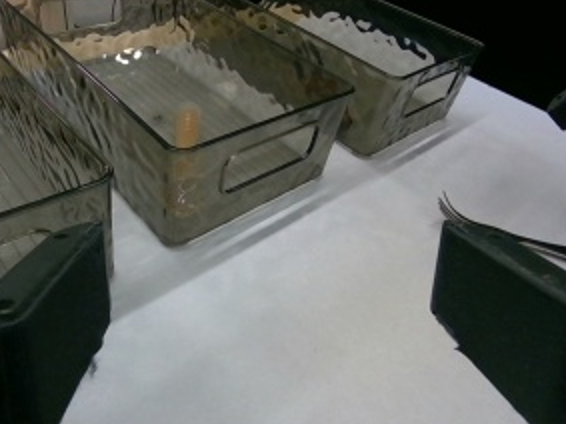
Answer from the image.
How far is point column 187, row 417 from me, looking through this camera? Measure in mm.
Around 194 mm.
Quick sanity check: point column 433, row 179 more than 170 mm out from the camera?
yes
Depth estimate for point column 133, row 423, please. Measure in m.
0.187 m, roughly.
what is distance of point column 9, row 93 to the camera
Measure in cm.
I'd estimate 26.6 cm.
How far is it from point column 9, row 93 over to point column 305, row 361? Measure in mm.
Straight line: 250 mm.
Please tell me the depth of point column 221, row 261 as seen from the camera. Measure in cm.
Close to 26.6 cm.
